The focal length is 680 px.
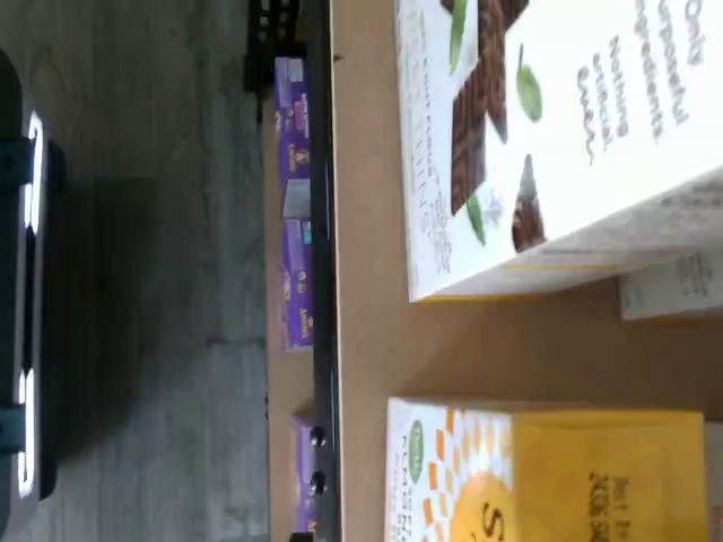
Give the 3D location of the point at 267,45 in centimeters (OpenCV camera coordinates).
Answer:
(-13.3, -30.4, 87.6)

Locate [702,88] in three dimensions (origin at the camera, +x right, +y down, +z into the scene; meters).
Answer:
(0.049, -0.029, 0.101)

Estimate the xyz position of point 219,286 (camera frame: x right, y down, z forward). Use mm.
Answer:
(-219, 4, 985)

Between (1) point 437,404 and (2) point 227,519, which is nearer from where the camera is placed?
(1) point 437,404

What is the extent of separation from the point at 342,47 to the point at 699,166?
212 mm

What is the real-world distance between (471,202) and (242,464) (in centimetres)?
83.0

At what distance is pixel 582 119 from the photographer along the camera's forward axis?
134 mm

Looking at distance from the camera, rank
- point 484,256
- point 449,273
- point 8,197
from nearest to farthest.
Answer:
point 484,256
point 449,273
point 8,197

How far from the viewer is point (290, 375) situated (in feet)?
2.987

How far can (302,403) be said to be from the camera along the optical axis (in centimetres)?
90.8

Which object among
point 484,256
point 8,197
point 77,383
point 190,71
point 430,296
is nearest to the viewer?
point 484,256

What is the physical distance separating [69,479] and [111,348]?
17.8 centimetres

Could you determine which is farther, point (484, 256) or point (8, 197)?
point (8, 197)

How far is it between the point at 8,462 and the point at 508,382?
50.3 centimetres

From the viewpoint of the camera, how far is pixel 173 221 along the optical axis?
985 mm

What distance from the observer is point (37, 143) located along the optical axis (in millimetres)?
668

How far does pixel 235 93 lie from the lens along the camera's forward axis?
103.1 cm

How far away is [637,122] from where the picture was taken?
4.59 inches

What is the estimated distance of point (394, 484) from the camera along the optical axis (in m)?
0.246

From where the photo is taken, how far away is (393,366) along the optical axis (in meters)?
0.273

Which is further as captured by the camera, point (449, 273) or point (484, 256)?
point (449, 273)

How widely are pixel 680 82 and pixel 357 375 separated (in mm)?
185

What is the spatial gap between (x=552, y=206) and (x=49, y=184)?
78.2 cm
